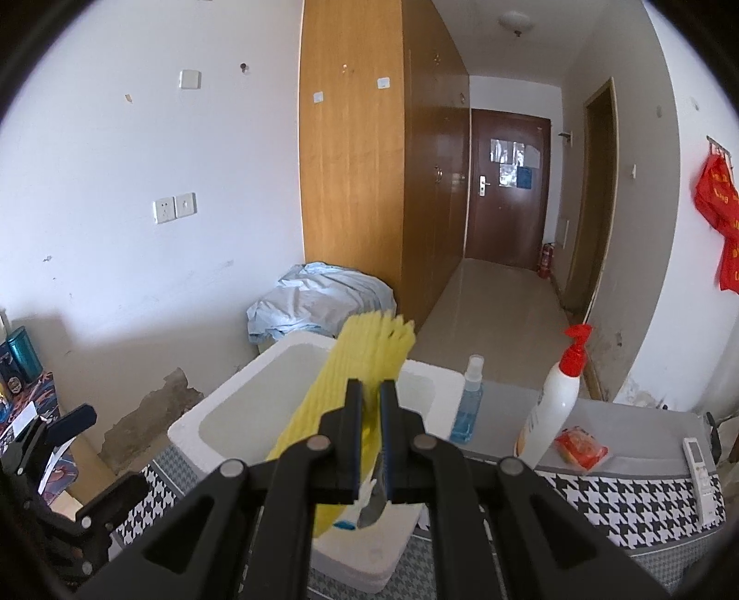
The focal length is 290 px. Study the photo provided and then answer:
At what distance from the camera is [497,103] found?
253.8 centimetres

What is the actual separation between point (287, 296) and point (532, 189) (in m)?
3.217

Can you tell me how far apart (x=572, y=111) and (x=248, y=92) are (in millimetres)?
3132

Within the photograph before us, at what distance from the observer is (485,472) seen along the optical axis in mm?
63

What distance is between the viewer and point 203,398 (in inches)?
43.16

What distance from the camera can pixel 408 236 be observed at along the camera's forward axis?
4.504ft

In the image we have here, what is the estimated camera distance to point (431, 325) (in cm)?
210.4

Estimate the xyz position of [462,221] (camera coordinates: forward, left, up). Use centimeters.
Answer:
(314.2, -111.4, 110.6)

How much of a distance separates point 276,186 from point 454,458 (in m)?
1.459

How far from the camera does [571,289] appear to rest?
2210 mm

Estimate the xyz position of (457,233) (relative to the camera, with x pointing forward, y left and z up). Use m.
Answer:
(2.937, -0.975, 0.887)

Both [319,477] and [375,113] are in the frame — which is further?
[375,113]

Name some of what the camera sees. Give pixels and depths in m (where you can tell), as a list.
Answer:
- white styrofoam box [222,416]: 0.193 m
- yellow foam net sleeve [365,365]

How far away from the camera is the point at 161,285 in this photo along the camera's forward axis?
0.842m

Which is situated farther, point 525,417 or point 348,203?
point 348,203

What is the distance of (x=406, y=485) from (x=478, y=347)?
6.330 ft

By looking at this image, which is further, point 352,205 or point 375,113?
point 352,205

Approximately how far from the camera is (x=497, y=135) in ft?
9.025
